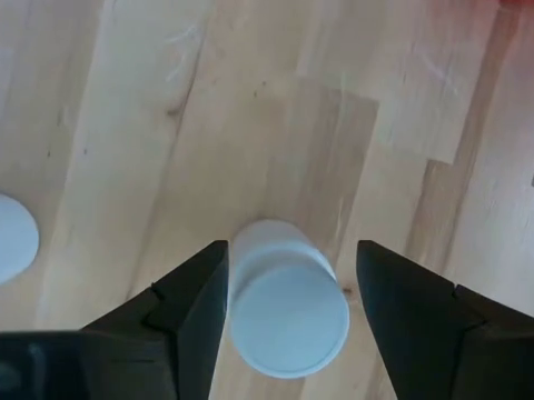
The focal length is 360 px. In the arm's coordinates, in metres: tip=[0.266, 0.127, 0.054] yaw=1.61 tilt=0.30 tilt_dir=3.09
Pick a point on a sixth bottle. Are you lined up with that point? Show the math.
Sixth bottle: pixel (286, 311)
Spot straight below the gripper: (303, 260)
Gap right in the picture ≈ -0.006 m
Gap up in the picture ≈ -0.010 m
Picture right, in the arm's axes = (cos(yaw), sin(yaw)) = (cos(1.61), sin(1.61)) = (-0.039, 0.999)
Picture up, in the arm's axes = (-sin(yaw), cos(yaw)) = (-0.999, -0.039)
Move = gap right × picture right + gap up × picture up = -0.006 × (-0.039, 0.999) + (-0.010) × (-0.999, -0.039) = (0.010, -0.006) m
Goal = tip + move = (0.266, 0.127) + (0.010, -0.006) = (0.276, 0.121) m
Length of the move = √(0.010² + (-0.006)²) = 0.012 m
Lined up (within 0.02 m)? 0.012 < 0.02, so yes
